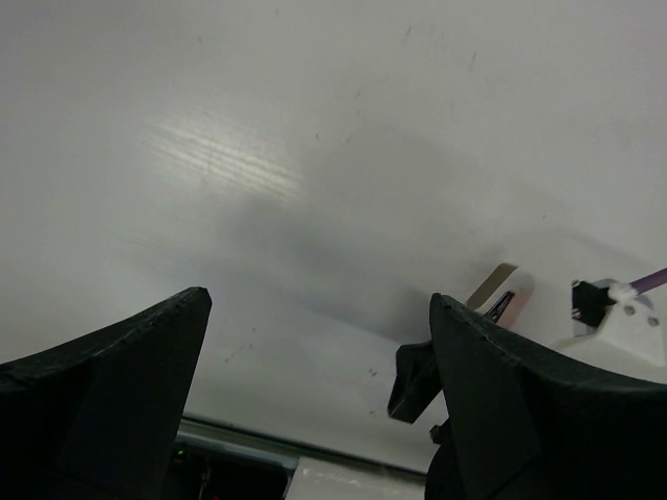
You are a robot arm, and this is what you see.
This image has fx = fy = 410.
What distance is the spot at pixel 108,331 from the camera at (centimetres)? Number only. 10
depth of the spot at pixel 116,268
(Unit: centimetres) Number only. 33
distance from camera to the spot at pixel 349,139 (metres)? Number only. 0.35
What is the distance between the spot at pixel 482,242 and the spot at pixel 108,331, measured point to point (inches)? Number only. 14
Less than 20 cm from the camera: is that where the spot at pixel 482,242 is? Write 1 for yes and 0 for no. 0
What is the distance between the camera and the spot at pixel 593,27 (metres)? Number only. 0.38
